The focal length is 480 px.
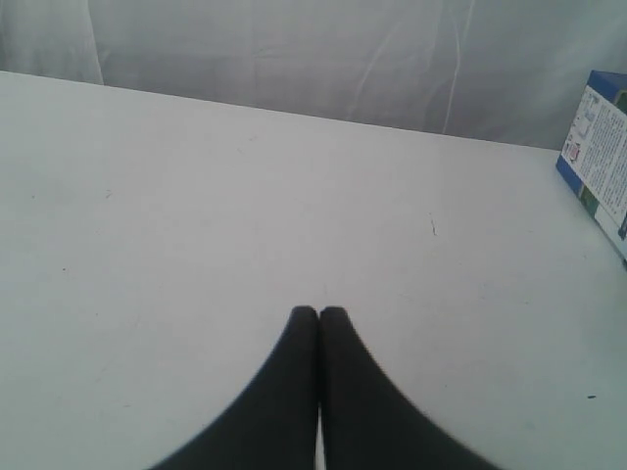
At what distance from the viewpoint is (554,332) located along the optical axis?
0.376 m

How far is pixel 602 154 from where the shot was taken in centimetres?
47.2

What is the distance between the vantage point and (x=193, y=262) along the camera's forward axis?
38.4 cm

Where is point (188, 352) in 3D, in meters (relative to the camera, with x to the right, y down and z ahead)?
(-0.082, 0.093, 0.321)

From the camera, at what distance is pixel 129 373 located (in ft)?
1.009

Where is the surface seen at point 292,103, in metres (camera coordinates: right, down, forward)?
(-0.027, -0.153, 0.669)

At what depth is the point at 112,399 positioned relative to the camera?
0.966ft

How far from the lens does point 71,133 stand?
516mm

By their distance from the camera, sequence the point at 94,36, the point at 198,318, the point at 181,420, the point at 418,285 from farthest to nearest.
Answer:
the point at 94,36 > the point at 418,285 > the point at 198,318 > the point at 181,420

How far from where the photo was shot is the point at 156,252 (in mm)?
389

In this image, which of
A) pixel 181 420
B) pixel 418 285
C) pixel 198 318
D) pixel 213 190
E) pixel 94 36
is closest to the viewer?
pixel 181 420

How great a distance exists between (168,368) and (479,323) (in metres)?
0.230

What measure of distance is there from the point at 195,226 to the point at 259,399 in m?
0.353

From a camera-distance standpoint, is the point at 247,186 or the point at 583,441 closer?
the point at 583,441

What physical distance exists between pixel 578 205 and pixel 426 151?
0.552 feet

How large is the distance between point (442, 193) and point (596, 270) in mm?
153

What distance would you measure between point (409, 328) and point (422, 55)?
37.3 cm

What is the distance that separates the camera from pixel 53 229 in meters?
0.398

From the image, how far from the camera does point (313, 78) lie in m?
0.638

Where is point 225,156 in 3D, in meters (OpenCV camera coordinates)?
(-0.091, -0.061, 0.513)

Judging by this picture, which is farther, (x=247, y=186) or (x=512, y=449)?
(x=247, y=186)

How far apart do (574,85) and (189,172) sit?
477mm

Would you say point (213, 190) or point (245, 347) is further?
point (213, 190)
